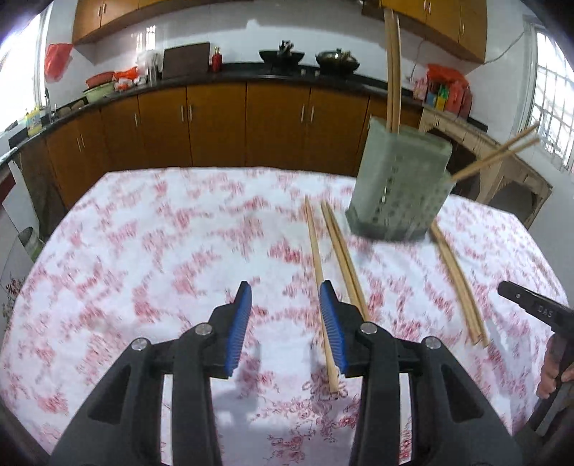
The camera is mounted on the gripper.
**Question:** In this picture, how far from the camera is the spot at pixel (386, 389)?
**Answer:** roughly 0.048 metres

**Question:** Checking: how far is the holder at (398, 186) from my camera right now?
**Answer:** roughly 0.226 metres

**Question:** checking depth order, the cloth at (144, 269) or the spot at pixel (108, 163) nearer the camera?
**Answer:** the cloth at (144, 269)

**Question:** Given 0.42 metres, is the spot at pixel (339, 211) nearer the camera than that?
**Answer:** yes

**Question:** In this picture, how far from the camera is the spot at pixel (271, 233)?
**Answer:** roughly 0.272 metres

